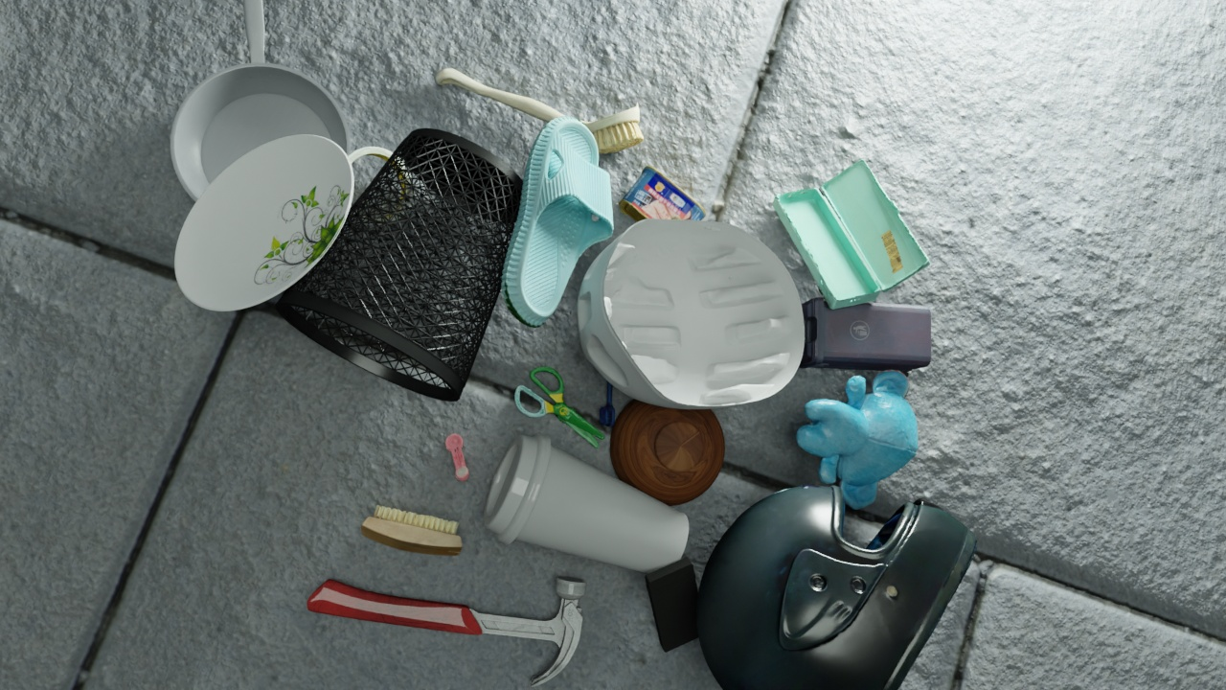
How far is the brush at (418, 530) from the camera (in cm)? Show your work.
Edge pixels: (362, 522), (462, 543)
Physical size across the line of sight ≈ 11.9 cm
Size in the image = √((462 − 362)² + (543 − 522)²) = 102 px
Focal length ≈ 880 px
Distance = focal length × physical size / size in the image = 880 × 11.9 / 102 = 102.7 cm
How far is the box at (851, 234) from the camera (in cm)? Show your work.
Edge pixels: (806, 188), (871, 302)
Physical size across the line of sight ≈ 16.6 cm
Size in the image = √((871 − 806)² + (302 − 188)²) = 131 px
Distance = focal length × physical size / size in the image = 880 × 16.6 / 131 = 111.5 cm
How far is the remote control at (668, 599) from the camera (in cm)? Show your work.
Edge pixels: (667, 565), (685, 643)
Physical size across the line of sight ≈ 9.5 cm
Size in the image = √((685 − 667)² + (643 − 565)²) = 80 px
Distance = focal length × physical size / size in the image = 880 × 9.5 / 80 = 104.5 cm
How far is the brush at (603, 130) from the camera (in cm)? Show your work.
Edge pixels: (436, 82), (639, 125)
Physical size across the line of sight ≈ 26.2 cm
Size in the image = √((639 − 436)² + (125 − 82)²) = 208 px
Distance = focal length × physical size / size in the image = 880 × 26.2 / 208 = 110.8 cm
